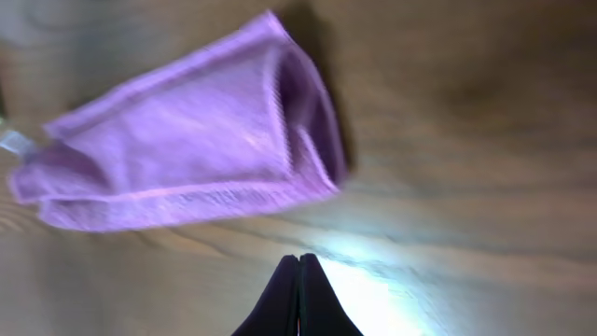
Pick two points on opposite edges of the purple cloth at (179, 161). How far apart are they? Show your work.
Physical span ≈ 12.4 cm
Endpoints: (138, 78), (209, 220)
Span in pixels = √((209 - 138)² + (220 - 78)²) = 159 px
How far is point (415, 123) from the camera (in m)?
0.154
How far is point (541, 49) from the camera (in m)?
0.127
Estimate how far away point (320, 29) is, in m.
0.174
